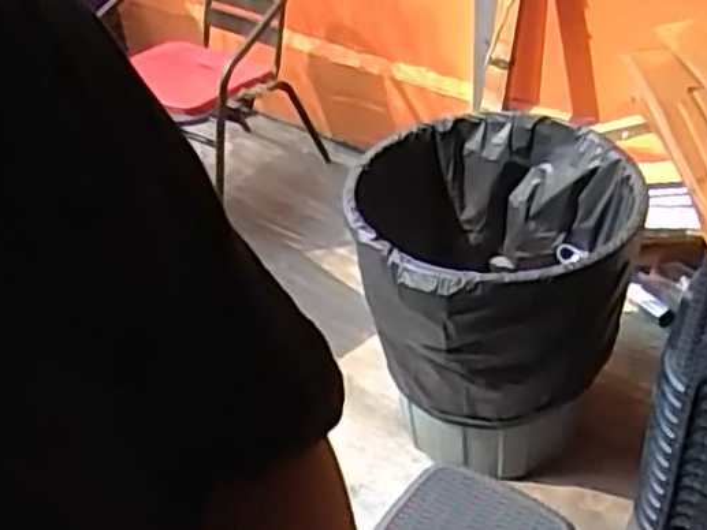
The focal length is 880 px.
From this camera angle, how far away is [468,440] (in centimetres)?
175.0

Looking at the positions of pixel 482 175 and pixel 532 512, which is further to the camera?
pixel 482 175

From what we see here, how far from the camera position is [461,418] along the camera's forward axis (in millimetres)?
1637

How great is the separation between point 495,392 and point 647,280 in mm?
740

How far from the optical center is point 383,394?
6.406 ft

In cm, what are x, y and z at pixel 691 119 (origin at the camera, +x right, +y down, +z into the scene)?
(43.5, -18.8, 110.8)

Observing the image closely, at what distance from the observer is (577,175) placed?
1714 mm

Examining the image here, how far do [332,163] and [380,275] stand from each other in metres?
1.096

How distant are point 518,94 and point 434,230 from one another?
23.60 inches

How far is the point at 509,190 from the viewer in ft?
5.794

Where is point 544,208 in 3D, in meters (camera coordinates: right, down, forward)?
(0.393, -0.117, 1.781)

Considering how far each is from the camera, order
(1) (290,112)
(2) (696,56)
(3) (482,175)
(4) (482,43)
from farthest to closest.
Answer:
(1) (290,112), (4) (482,43), (3) (482,175), (2) (696,56)

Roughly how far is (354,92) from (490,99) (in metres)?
0.413

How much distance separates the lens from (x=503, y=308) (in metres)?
1.403

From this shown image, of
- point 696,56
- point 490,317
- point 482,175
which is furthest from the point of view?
point 482,175

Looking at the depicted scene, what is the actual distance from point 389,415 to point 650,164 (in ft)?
2.715

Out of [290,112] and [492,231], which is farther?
[290,112]

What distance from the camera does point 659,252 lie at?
213.0 cm

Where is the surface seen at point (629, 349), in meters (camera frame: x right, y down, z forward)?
(0.675, 0.206, 2.107)

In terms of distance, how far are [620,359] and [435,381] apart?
0.702 metres

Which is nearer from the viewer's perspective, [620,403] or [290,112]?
[620,403]

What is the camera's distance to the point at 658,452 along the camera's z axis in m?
1.457

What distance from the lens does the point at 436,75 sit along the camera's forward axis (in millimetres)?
2166
